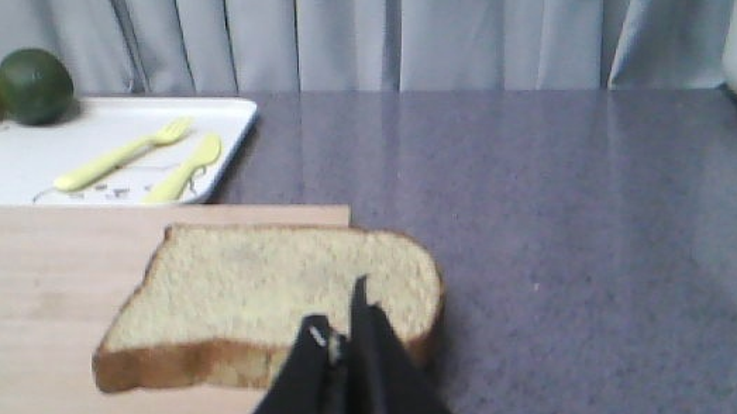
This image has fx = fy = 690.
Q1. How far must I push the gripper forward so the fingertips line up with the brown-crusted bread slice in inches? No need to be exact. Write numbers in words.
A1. Six inches.

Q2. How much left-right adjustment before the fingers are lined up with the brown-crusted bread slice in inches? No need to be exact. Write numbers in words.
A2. Left two inches.

